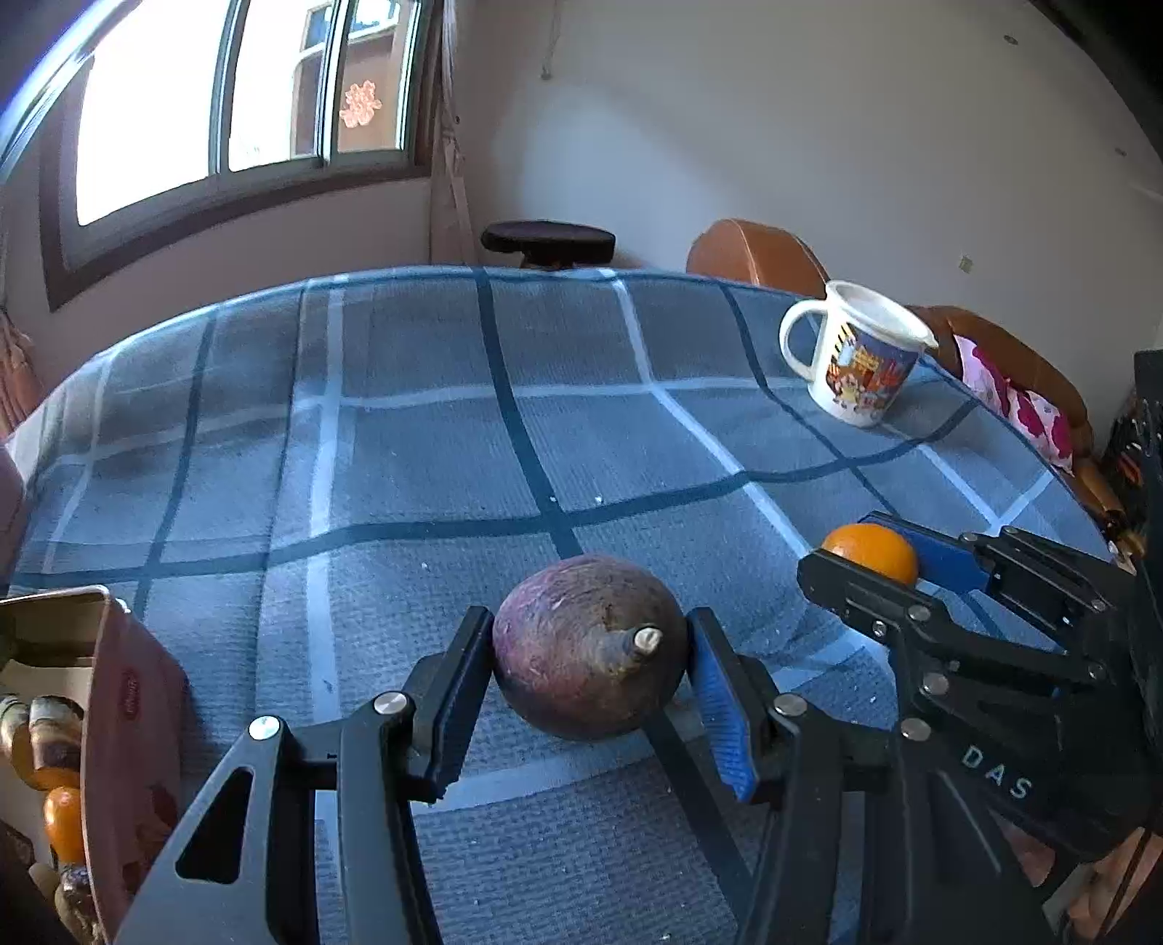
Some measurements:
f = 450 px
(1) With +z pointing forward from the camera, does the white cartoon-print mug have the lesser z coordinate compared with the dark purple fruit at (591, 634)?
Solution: No
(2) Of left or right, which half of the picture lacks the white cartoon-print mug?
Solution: Left
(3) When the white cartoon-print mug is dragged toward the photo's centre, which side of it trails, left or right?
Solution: Right
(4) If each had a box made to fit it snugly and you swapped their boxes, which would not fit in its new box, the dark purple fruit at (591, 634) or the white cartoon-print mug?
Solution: The white cartoon-print mug
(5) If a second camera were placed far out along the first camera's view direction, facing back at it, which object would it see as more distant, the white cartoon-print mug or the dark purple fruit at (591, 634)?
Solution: The dark purple fruit
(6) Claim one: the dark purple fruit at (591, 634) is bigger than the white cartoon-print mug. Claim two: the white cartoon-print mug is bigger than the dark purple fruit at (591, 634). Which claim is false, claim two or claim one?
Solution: Claim one
